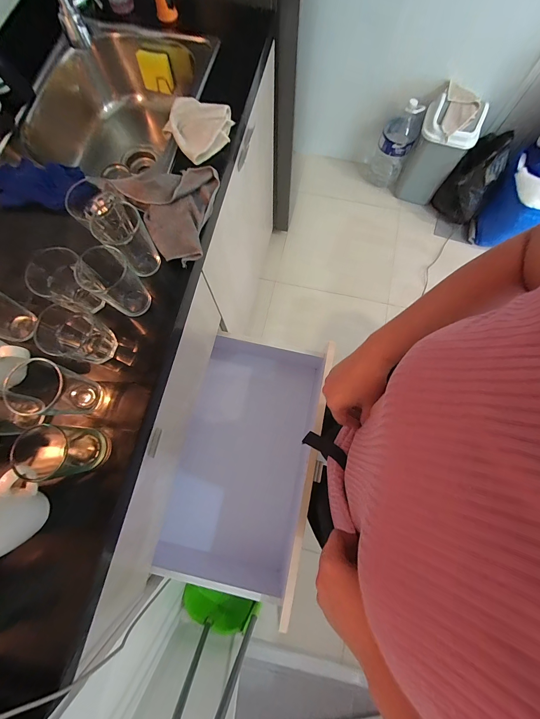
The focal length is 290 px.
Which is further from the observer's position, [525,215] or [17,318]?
[525,215]

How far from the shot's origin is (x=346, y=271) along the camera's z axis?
159.2cm

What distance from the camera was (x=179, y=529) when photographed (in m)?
0.80

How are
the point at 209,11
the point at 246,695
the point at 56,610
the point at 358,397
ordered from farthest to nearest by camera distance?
the point at 246,695
the point at 209,11
the point at 56,610
the point at 358,397

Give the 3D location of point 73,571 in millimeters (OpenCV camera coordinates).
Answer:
(-338, 366, 497)

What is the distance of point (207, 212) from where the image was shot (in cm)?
56.3

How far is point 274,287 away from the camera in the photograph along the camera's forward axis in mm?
1381

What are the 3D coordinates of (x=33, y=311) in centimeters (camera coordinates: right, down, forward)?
(-42.6, -8.7, 51.8)

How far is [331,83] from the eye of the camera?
1.20 metres

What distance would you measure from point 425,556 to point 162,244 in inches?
22.65

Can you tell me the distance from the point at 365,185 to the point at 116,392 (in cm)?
164.8

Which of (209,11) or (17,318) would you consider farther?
(209,11)

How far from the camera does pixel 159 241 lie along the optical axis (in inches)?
21.08

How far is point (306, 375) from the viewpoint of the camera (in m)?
0.99

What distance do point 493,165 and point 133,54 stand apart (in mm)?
1369

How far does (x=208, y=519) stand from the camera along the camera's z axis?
0.85 m

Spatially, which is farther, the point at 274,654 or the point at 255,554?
the point at 274,654

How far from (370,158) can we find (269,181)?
2.349 ft

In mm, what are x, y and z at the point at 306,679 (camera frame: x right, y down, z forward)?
(137, 1203, 1083)

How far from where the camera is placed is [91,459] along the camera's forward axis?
1.461 feet

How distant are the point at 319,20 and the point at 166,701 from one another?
2.18 m

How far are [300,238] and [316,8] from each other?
2.551ft

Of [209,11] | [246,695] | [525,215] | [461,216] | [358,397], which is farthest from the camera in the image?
[461,216]
